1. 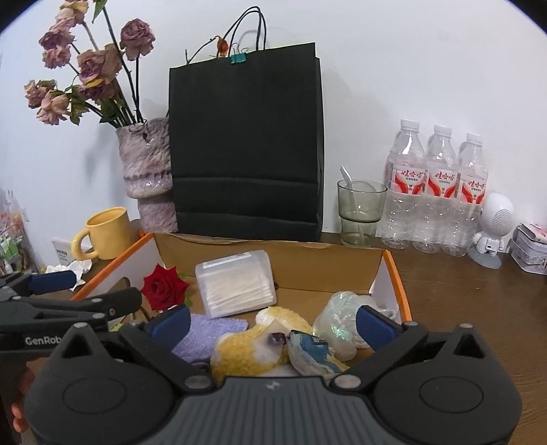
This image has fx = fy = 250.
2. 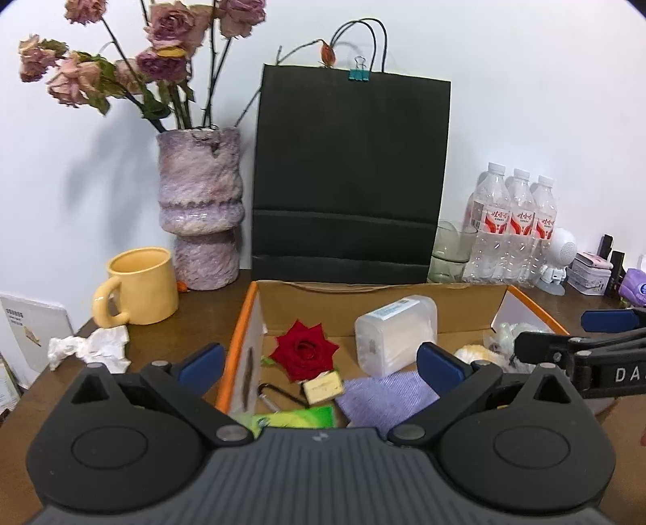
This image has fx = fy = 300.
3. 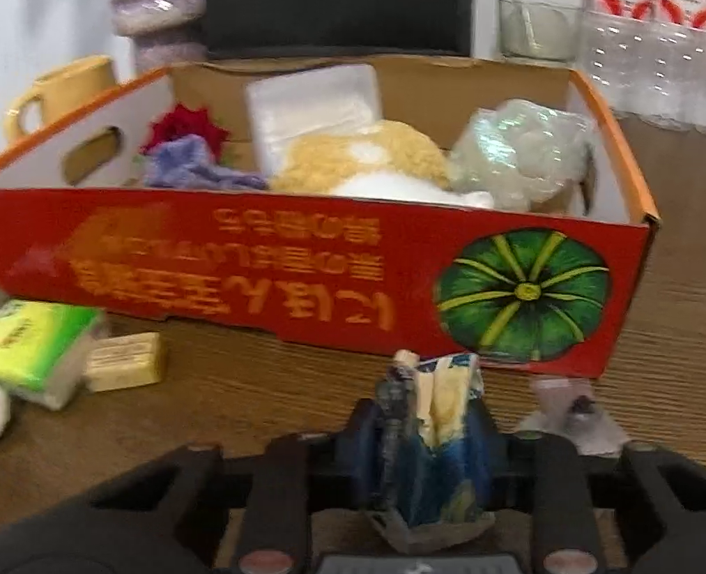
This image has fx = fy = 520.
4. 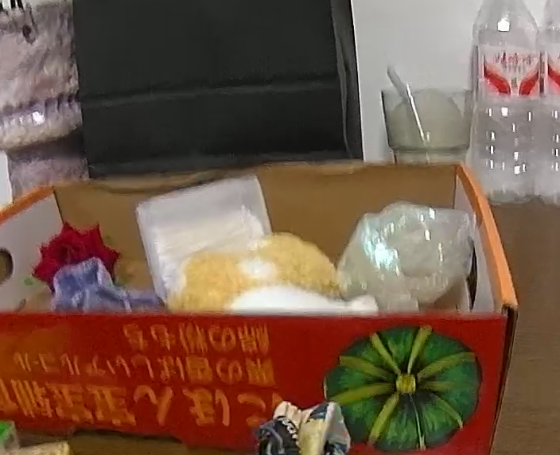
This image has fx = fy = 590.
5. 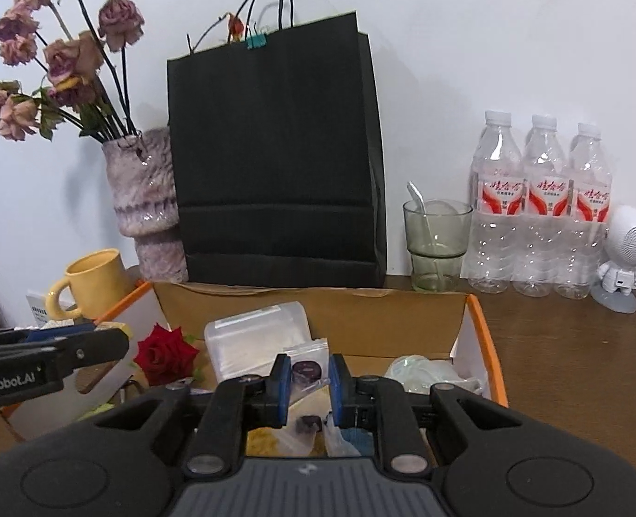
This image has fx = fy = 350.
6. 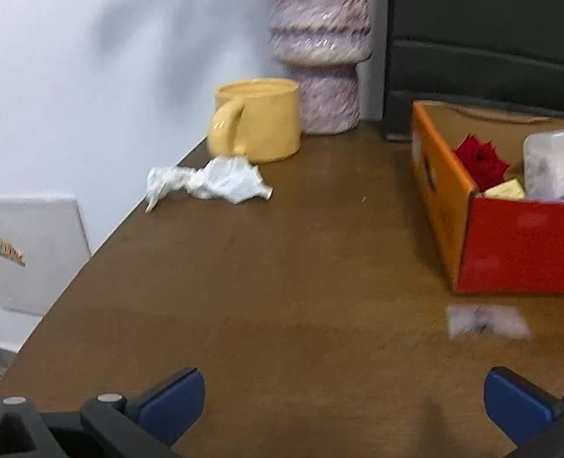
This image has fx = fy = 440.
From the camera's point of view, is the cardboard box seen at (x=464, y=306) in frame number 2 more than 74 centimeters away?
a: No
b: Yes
a: No
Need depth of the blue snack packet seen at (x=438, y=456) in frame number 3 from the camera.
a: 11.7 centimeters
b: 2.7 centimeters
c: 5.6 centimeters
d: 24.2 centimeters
a: 11.7 centimeters
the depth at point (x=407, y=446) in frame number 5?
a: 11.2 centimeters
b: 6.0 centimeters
b: 6.0 centimeters
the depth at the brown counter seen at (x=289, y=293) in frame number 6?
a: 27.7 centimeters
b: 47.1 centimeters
a: 27.7 centimeters
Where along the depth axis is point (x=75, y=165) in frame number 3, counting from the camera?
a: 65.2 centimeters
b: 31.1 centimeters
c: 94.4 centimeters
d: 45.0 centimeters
b: 31.1 centimeters
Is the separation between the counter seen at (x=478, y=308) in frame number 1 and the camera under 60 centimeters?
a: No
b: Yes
b: Yes
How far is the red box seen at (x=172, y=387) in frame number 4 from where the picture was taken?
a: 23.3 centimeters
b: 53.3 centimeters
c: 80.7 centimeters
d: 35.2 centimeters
a: 23.3 centimeters
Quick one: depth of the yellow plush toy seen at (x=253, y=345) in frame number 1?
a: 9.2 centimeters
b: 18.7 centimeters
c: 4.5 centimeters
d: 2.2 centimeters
b: 18.7 centimeters
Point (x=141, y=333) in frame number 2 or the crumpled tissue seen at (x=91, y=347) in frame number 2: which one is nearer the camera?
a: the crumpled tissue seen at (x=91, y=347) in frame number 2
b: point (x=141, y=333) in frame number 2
a: the crumpled tissue seen at (x=91, y=347) in frame number 2
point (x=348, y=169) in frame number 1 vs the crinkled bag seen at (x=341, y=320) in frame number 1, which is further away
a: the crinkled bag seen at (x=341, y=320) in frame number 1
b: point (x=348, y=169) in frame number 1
b: point (x=348, y=169) in frame number 1
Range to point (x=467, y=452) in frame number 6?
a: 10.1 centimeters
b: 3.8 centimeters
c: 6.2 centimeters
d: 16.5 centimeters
d: 16.5 centimeters
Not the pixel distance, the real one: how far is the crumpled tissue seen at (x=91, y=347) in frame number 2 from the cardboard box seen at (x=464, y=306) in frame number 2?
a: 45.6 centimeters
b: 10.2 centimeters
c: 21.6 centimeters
a: 45.6 centimeters
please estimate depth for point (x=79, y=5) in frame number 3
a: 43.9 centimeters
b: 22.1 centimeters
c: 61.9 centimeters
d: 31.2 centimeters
c: 61.9 centimeters
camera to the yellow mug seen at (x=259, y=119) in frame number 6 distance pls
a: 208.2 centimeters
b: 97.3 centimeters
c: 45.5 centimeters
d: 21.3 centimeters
c: 45.5 centimeters
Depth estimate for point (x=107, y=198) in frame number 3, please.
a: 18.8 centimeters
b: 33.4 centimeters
a: 18.8 centimeters
